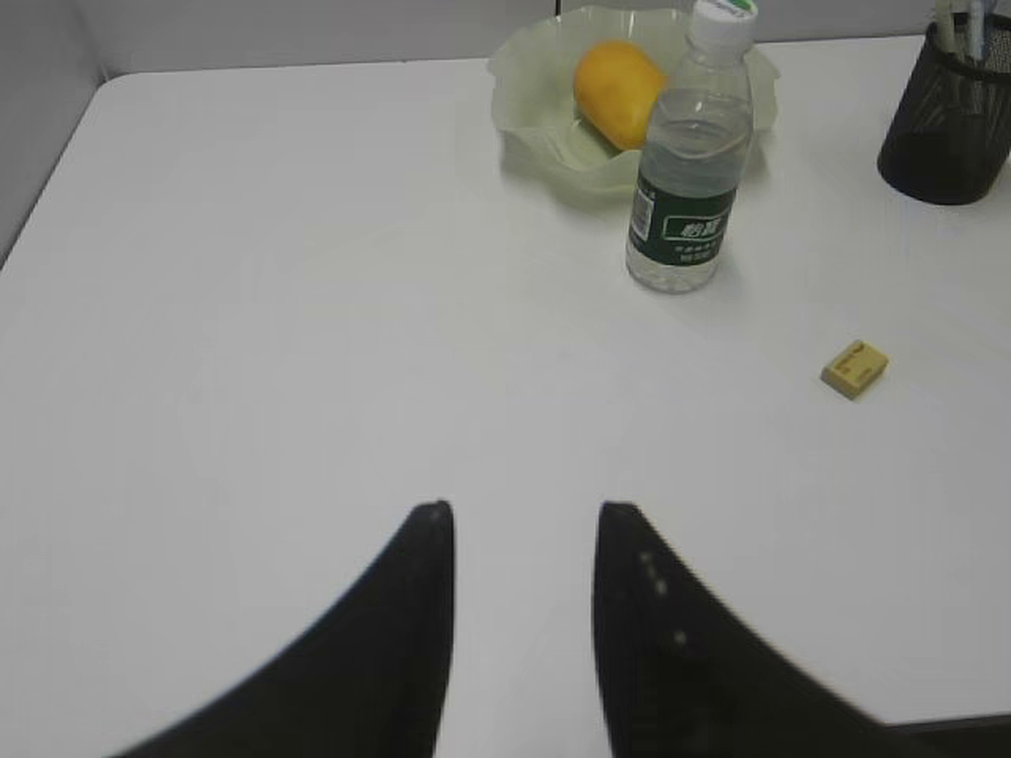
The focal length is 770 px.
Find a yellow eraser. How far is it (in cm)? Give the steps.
Location: (858, 363)
Edge pixels: (835, 388), (874, 349)
Span in pixels = sqrt((874 - 835)**2 + (388 - 349)**2) = 55 px
Real span ~ 3.3 cm
Depth = focal length * real span / span in pixels = 770 * 3.3 / 55 = 46.2 cm
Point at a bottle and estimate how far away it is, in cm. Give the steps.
Location: (700, 127)
Edge pixels: (648, 132), (746, 155)
Span in pixels = sqrt((746 - 648)**2 + (155 - 132)**2) = 101 px
Real span ~ 5.5 cm
Depth = focal length * real span / span in pixels = 770 * 5.5 / 101 = 41.9 cm
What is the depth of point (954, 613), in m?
0.355
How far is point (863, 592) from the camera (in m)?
0.361
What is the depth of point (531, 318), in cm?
47.9
